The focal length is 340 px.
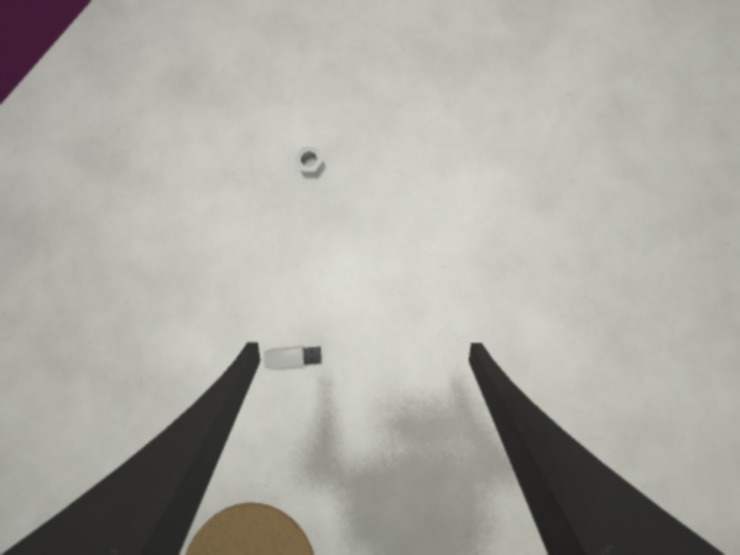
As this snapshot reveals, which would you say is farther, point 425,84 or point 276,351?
point 425,84

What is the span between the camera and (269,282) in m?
0.259

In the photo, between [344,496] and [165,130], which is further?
[165,130]

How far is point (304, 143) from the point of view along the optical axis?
273 millimetres

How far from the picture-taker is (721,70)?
10.30 inches

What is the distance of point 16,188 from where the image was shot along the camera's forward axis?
28.1cm

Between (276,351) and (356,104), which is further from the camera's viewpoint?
(356,104)

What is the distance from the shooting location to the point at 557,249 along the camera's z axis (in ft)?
0.823

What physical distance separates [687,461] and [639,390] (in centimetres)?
5.2

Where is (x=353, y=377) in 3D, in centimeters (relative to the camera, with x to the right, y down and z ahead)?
(-1.2, 7.2, 24.7)

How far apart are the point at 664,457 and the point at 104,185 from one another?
456 mm

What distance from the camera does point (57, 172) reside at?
0.281 metres

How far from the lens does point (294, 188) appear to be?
0.268 metres

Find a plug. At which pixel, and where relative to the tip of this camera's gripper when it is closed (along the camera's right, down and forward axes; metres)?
(291,357), offset (-0.054, 0.027, 0.106)

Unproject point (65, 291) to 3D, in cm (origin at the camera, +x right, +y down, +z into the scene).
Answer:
(-23.7, 1.1, 26.8)

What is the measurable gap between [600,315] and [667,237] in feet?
0.248

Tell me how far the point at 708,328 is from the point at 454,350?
17.5 cm

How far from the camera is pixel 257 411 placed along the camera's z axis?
0.812 ft

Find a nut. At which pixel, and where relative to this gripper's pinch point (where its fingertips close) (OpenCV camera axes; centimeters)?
[307, 155], offset (-4.7, -12.4, 12.7)
